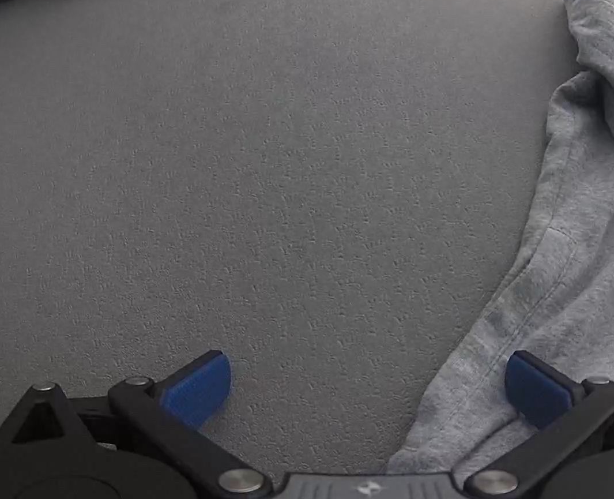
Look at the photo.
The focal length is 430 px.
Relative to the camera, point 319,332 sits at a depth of 16.1 cm.
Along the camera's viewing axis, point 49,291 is 17.4 cm out.
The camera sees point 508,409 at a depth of 12.9 cm.
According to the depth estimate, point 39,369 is 15.9 cm from the camera.
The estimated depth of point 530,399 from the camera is 10.9 cm.
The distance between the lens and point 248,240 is 17.7 cm.
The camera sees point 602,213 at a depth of 15.9 cm.
